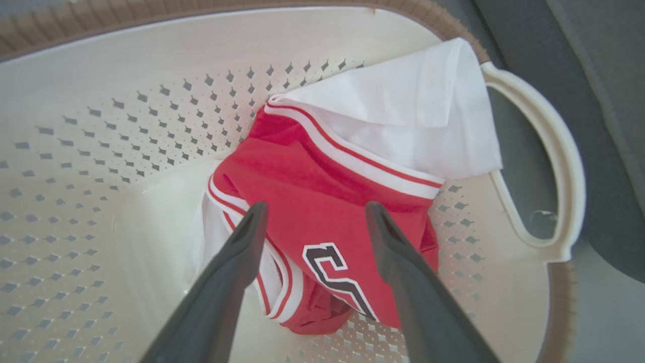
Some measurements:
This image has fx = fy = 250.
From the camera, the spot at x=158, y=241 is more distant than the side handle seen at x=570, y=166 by 4.5 inches.
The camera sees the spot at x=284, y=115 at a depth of 6.9 inches.
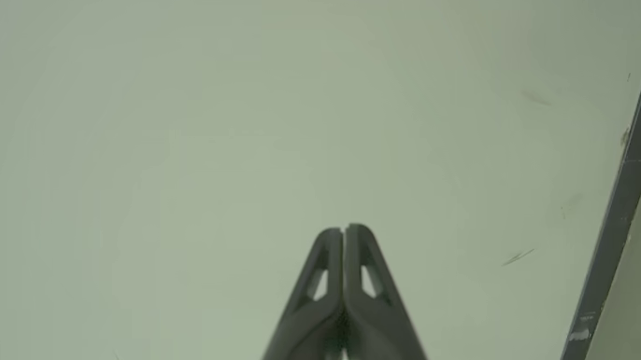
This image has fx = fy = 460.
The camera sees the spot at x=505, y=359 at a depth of 31.6 inches.
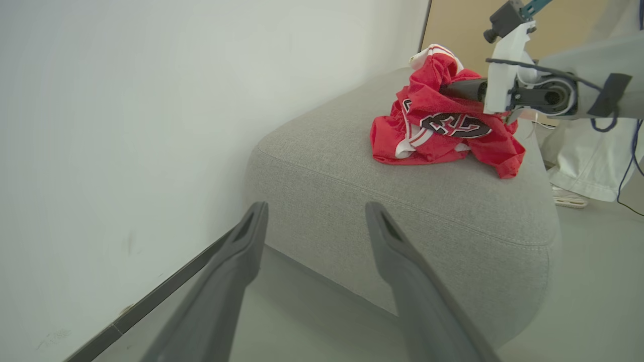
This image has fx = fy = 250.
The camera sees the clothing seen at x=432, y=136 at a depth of 13.8 inches.
